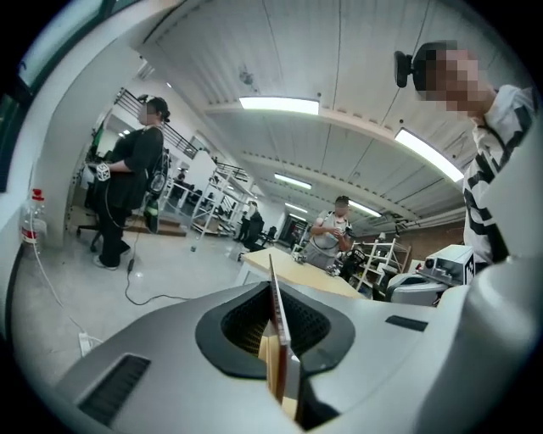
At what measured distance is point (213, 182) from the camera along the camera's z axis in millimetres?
3378

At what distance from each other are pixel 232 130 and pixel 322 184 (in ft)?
9.493

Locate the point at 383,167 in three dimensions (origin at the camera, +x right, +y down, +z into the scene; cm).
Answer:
(214.7, -102.2, 187.1)

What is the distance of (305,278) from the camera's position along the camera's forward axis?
33.07 inches

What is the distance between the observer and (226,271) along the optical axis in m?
2.007

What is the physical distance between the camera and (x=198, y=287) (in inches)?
49.45

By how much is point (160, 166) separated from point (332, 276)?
6.387 ft

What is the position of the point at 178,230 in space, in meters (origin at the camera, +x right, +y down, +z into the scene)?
(-1.920, 0.212, 2.353)

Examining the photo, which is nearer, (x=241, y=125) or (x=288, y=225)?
(x=241, y=125)

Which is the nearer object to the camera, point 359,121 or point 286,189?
point 359,121

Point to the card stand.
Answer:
[277,318]

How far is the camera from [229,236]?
4566 mm

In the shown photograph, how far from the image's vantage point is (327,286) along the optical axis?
2.732ft

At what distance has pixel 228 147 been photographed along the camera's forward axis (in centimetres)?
336.9

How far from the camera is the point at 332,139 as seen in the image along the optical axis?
1.939 meters

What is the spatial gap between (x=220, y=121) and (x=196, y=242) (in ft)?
9.563

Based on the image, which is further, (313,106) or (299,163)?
(299,163)

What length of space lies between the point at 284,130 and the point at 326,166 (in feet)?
4.257
